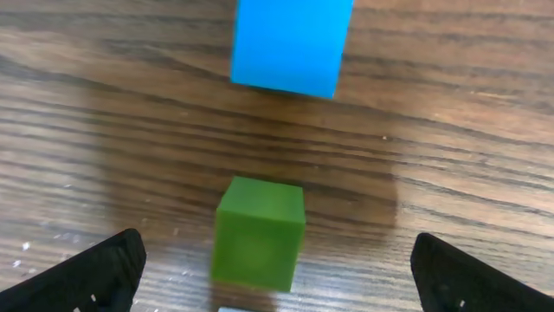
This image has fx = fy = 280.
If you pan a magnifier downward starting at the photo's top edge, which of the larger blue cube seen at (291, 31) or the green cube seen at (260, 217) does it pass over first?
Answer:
the larger blue cube
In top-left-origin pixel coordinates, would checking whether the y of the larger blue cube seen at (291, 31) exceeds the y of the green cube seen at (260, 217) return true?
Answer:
no
